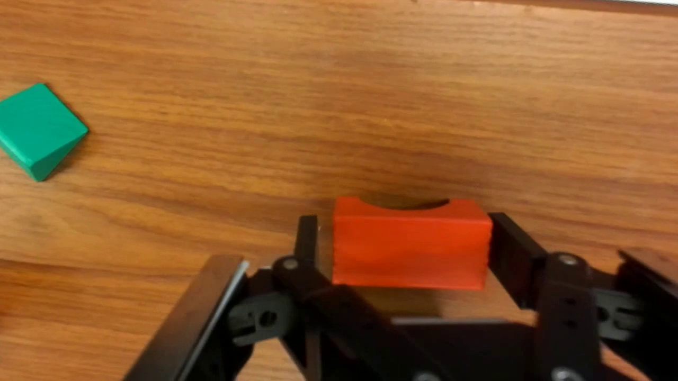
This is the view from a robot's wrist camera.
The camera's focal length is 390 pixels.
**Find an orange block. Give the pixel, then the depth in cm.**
(410, 253), 15.0 cm

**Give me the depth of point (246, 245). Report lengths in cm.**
Approximately 18.7 cm.

